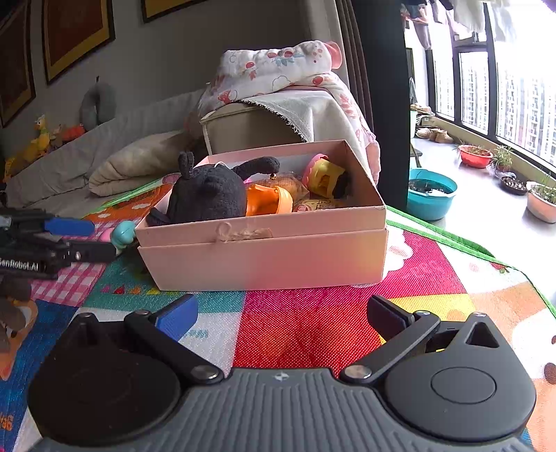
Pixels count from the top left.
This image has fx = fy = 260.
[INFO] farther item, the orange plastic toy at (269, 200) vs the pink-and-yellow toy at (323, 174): The pink-and-yellow toy.
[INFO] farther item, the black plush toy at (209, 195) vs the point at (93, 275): The point at (93, 275).
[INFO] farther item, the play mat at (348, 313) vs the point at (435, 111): The point at (435, 111).
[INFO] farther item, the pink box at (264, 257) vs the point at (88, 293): The point at (88, 293).
